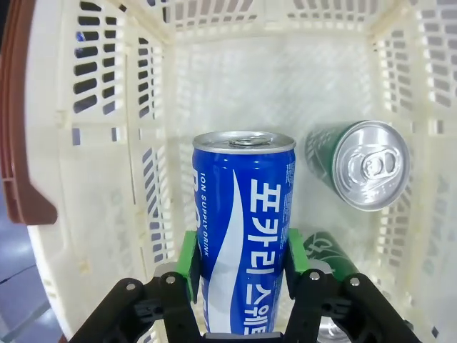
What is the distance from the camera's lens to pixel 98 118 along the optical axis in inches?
5.83

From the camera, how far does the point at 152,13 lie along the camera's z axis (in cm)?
18.4

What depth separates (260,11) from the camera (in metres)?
0.199

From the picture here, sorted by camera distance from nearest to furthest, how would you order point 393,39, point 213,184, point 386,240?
point 213,184 → point 393,39 → point 386,240

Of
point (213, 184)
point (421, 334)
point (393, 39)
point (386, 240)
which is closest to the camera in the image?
point (213, 184)

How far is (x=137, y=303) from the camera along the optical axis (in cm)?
9.0

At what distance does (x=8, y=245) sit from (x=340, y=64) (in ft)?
6.363

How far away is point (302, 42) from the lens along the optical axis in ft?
0.790

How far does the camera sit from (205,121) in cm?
26.9

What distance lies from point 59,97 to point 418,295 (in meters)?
0.285

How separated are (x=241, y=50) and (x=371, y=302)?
9.93 inches

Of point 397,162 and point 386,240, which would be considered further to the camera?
point 386,240

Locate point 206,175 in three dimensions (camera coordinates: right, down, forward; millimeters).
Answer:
(-9, 0, 112)

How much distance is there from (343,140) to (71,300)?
0.567ft

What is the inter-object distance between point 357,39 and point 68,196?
299 millimetres

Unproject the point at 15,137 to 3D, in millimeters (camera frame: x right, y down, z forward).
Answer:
(-90, -17, 83)

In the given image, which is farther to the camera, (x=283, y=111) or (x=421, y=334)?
(x=283, y=111)

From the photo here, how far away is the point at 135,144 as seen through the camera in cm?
20.1

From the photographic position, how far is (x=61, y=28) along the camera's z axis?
0.333 feet

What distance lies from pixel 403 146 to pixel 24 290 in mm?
2034

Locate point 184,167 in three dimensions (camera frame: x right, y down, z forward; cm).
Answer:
(-4.7, -1.0, 28.1)

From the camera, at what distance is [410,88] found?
17.4 cm

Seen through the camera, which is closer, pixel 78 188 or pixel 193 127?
pixel 78 188
